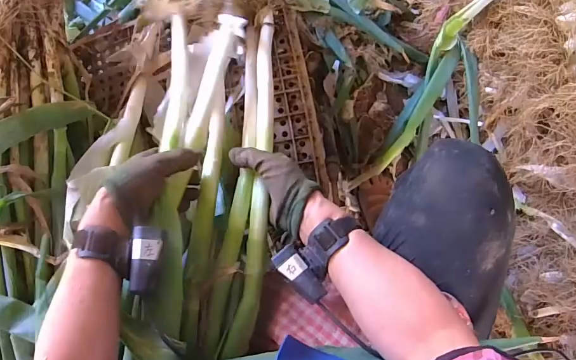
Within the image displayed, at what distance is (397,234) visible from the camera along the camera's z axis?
40.7 cm

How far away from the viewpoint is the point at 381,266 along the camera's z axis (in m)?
0.377

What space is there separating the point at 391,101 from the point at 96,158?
2.072 ft

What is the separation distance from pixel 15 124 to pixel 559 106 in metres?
0.844

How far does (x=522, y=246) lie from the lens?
26.89 inches

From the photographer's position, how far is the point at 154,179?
0.413 metres

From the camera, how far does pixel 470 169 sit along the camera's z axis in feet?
1.169

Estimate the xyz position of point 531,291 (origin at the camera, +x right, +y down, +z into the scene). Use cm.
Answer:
(48.0, 19.0, 62.5)

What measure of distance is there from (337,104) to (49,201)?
0.573 metres

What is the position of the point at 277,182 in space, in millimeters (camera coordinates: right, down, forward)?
(-13, 3, 458)

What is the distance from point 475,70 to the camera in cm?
72.7

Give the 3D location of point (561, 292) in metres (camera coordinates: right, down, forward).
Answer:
(0.515, 0.178, 0.568)

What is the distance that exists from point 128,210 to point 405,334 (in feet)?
1.010

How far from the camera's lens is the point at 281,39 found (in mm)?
626

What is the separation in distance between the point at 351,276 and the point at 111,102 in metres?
0.530

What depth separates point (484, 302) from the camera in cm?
36.0

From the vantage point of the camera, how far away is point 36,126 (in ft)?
1.581
